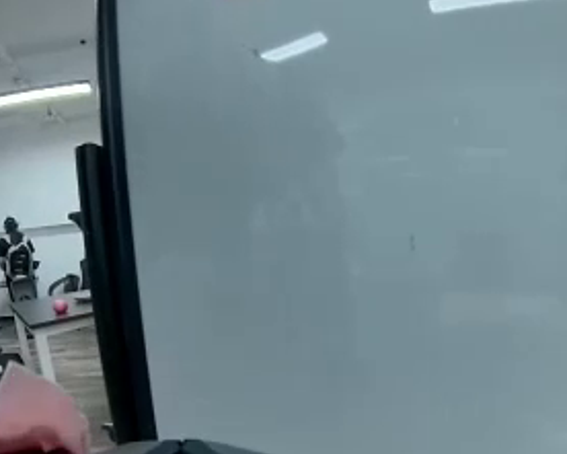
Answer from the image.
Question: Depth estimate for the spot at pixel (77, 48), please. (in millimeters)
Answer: 3002 mm.

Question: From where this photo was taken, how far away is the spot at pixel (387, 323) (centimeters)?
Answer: 20.8 cm.

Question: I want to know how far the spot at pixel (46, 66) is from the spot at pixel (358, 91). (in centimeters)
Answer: 449.2 cm.

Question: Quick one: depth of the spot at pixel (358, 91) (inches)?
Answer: 8.3 in.

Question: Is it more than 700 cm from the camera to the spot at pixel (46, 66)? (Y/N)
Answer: N.

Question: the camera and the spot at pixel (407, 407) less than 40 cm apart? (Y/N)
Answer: Y.

